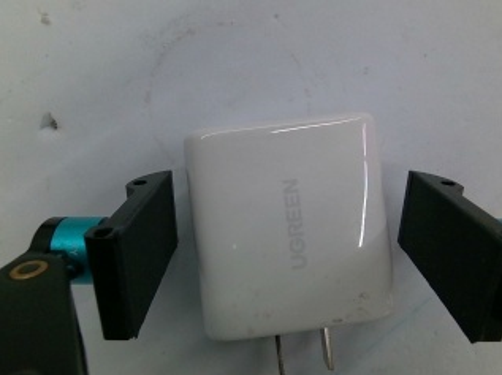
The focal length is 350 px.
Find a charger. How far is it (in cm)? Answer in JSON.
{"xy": [284, 178], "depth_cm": 7.7}
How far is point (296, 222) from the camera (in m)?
0.077
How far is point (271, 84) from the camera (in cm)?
10.6
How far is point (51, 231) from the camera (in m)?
0.074
